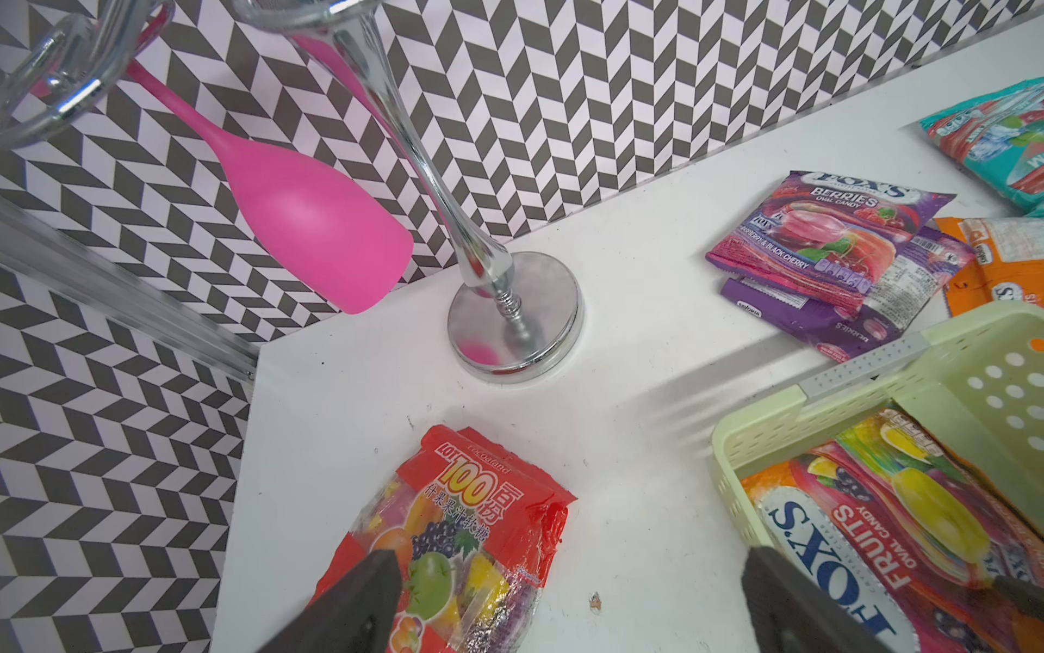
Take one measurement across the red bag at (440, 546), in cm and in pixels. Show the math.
True size ≈ 15.8 cm
Edge pixels: (369, 502), (536, 605)
Apparent size = √((536 - 369)² + (605 - 502)²) = 196 px
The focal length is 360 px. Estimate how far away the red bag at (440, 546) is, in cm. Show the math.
Distance = focal length × true size / apparent size = 360 × 15.8 / 196 = 29.0 cm
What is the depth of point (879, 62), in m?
0.462
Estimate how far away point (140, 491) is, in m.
0.339
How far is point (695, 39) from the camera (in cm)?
38.0
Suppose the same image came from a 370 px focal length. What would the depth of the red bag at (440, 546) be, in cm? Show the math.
Distance = focal length × true size / apparent size = 370 × 15.8 / 196 = 29.8 cm
